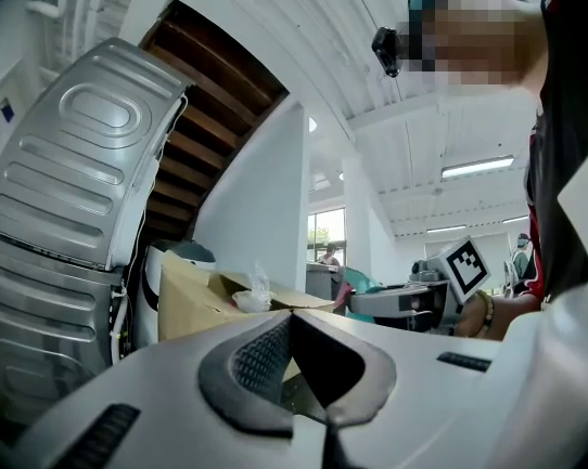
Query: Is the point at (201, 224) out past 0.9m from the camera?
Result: yes
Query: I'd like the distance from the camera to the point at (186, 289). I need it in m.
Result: 0.414m
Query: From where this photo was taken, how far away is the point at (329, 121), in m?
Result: 1.445m
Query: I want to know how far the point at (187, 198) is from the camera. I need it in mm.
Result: 1732mm
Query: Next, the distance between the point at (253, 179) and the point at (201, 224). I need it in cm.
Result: 111.5cm
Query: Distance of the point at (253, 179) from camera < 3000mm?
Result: yes
